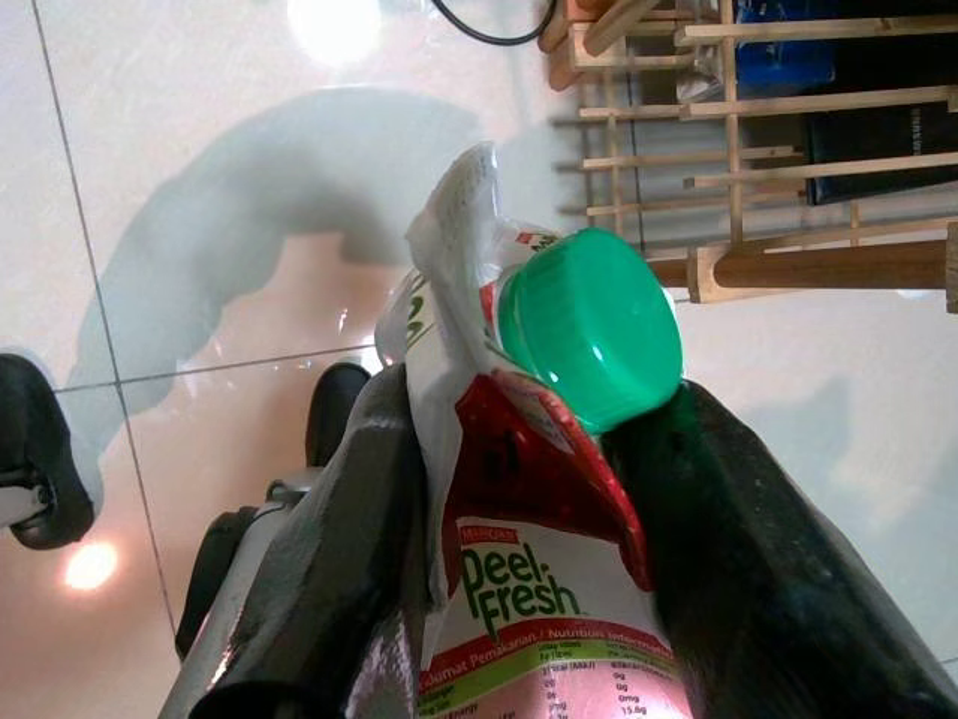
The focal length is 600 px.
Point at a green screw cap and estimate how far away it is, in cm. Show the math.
Pixel: (587, 327)
Endpoints: (529, 260), (668, 399)
Apparent span = √((668 − 529)² + (399 − 260)²) = 197 px
Physical span ≈ 2.4 cm
Distance = focal length × physical span ÷ apparent span = 600 × 2.4 ÷ 197 = 7.3 cm
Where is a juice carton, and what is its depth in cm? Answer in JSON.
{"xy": [515, 599], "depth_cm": 8.8}
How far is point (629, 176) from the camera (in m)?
0.649
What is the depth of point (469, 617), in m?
0.089
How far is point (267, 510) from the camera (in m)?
0.321
